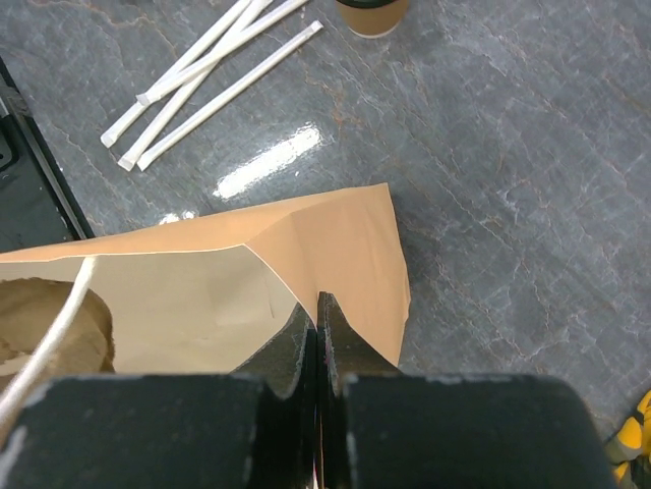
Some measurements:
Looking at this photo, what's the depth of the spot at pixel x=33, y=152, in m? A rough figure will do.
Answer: The camera is 0.45 m from the spot at pixel x=33, y=152.
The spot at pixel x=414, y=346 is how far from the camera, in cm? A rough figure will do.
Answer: Roughly 40 cm.
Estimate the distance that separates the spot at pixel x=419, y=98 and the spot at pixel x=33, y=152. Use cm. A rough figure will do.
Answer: Straight line: 44 cm.
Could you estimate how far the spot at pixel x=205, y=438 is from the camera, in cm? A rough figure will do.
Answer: Approximately 3 cm.
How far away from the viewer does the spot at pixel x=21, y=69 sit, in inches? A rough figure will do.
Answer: I'd estimate 18 in.
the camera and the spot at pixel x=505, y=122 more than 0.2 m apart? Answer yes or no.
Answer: yes
